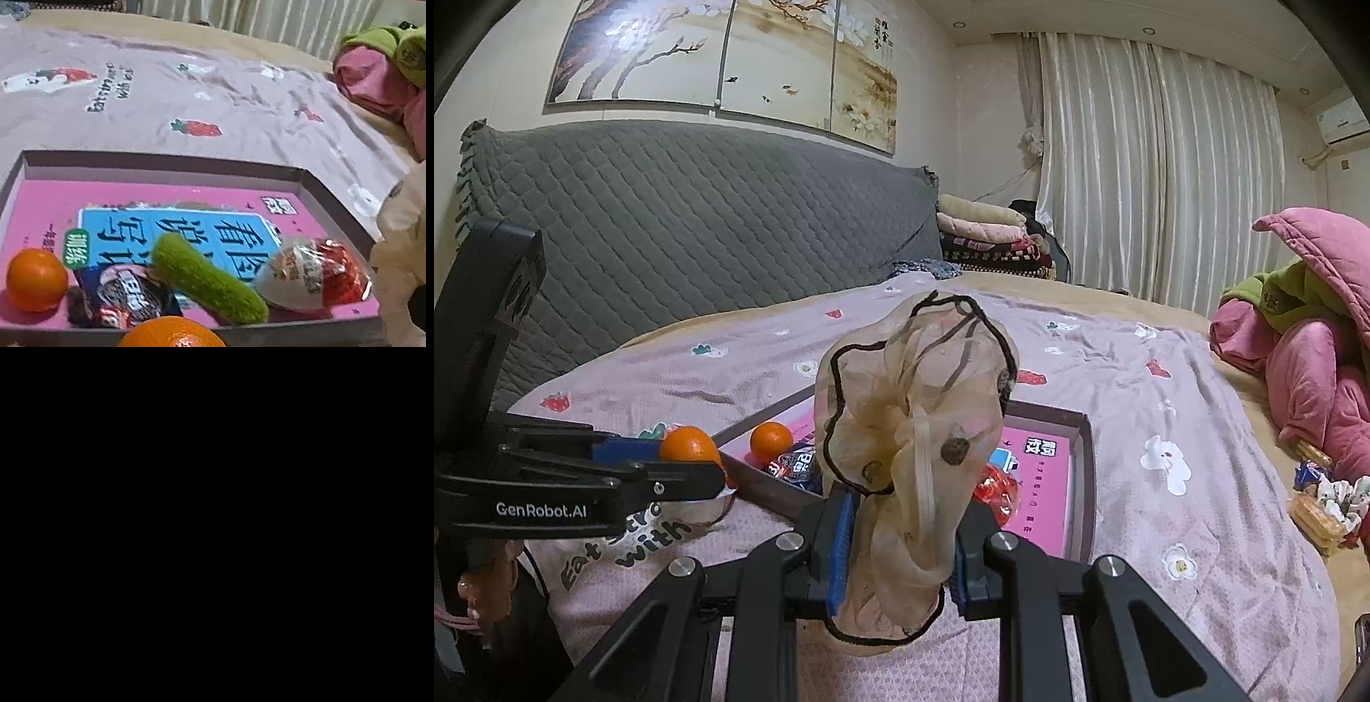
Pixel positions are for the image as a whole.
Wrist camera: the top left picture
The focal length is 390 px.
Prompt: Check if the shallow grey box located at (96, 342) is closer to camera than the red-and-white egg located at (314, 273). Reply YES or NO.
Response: YES

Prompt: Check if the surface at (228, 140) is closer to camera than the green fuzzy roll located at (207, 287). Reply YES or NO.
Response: NO

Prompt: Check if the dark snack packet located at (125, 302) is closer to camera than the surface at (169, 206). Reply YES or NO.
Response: YES

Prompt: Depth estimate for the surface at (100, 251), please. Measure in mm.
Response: Around 280mm

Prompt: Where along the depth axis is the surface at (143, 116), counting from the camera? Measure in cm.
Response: Around 55.0cm

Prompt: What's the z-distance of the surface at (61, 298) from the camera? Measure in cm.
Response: Around 21.2cm

